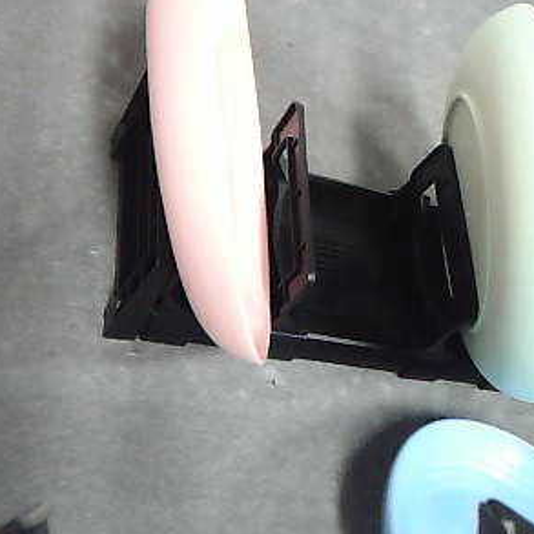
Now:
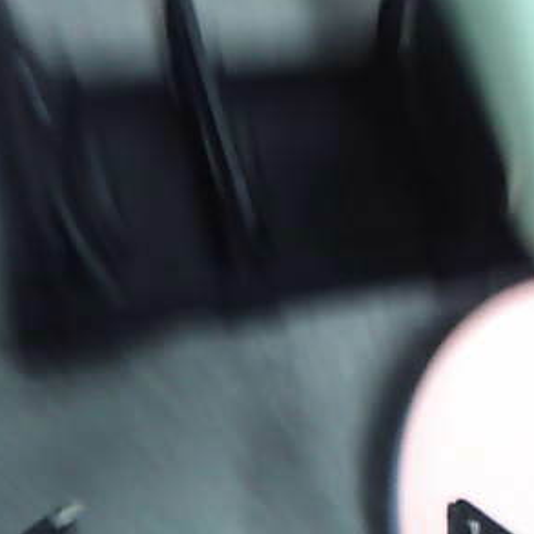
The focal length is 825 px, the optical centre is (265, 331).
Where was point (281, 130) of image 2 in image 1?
[321, 234]
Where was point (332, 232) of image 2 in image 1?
[339, 315]
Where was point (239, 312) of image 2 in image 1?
hidden
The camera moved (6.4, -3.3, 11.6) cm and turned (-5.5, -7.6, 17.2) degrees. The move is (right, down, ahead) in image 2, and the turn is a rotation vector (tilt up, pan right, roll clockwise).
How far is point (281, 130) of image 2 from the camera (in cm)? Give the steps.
In image 1: (321, 234)
Lens distortion: small
Corrected for the turn = (321, 234) rotated by (5.5, 7.6, -17.2) degrees = (388, 122)
Parallax in x = 388 - 281 = 107 px
Pixels from centre = 388 - 265 = 123 px
Depth = (focal length · move right - pixels from centre · move ahead) / parallax = (825 · 6.4 - 123 · 11.6) / 107 = (5280 - 1426.8) / 107 = 3853.2 / 107 = 36.0 cm
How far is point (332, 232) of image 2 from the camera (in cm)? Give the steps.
In image 1: (339, 315)
Lens distortion: small
Corrected for the turn = (339, 315) rotated by (5.5, 7.6, -17.2) degrees = (430, 197)
Parallax in x = 430 - 332 = 98 px
Pixels from centre = 430 - 265 = 165 px
Depth = (focal length · move right - pixels from centre · move ahead) / parallax = (825 · 6.4 - 165 · 11.6) / 98 = (5280 - 1914) / 98 = 3366 / 98 = 34.3 cm
